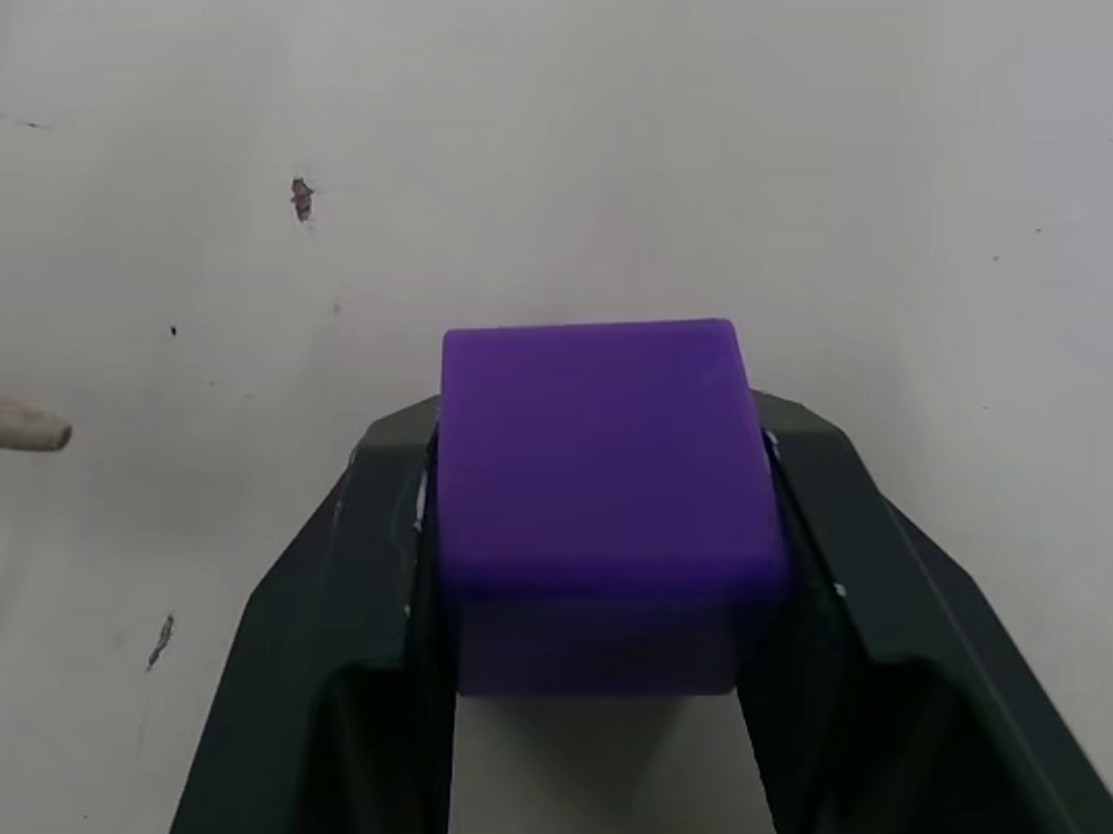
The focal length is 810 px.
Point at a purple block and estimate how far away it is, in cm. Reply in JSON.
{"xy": [595, 484], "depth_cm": 6.9}
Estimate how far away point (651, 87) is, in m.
0.124
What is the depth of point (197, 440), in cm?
10.6
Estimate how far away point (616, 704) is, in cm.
8.4
